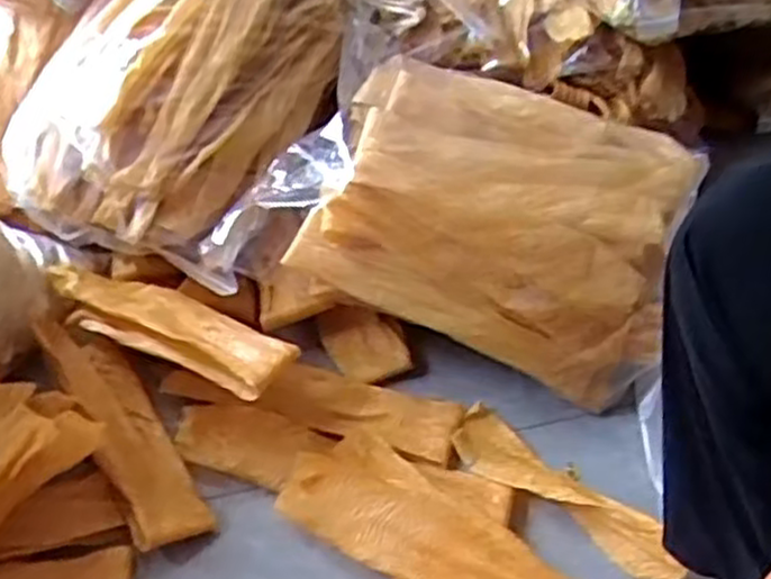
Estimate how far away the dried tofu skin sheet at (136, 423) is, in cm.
84.3
